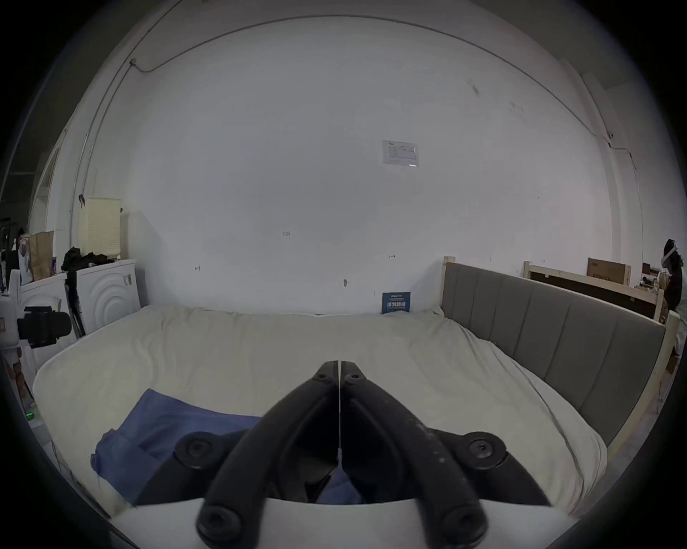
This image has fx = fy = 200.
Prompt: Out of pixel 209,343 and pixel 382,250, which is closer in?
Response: pixel 209,343

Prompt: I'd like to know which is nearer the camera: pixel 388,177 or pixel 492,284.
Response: pixel 492,284

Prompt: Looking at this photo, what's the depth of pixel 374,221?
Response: 1115 mm

